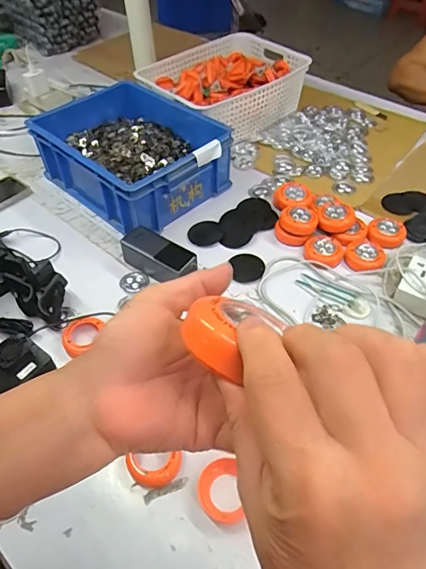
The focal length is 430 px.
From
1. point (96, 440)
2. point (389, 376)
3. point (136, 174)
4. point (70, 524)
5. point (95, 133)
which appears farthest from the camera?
point (95, 133)

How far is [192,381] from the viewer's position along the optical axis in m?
0.256

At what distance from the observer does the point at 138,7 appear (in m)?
1.242

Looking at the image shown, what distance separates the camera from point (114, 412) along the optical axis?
0.718 feet

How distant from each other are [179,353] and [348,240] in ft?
1.921

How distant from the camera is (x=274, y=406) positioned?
0.151 m

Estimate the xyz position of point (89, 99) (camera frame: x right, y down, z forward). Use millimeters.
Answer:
(-270, -406, 934)

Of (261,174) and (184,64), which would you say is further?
(184,64)

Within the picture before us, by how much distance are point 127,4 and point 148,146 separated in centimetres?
69.5

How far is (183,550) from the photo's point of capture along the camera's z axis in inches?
18.24

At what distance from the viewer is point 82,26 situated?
4.747 ft

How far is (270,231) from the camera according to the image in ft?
2.613

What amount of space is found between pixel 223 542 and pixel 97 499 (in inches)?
5.98

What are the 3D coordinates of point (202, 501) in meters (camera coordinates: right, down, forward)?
(-0.012, 0.249, 0.489)

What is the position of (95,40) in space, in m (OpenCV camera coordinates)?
(-0.418, -0.871, 1.521)

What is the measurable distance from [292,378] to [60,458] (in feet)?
0.459

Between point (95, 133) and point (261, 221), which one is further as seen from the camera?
point (95, 133)

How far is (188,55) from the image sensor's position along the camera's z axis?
1109mm

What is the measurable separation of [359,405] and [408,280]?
0.586 metres

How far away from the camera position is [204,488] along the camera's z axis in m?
0.496

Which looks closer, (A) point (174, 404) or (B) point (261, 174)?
(A) point (174, 404)

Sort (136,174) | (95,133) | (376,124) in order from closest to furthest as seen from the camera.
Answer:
(136,174)
(95,133)
(376,124)

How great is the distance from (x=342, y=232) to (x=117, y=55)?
3.688 ft
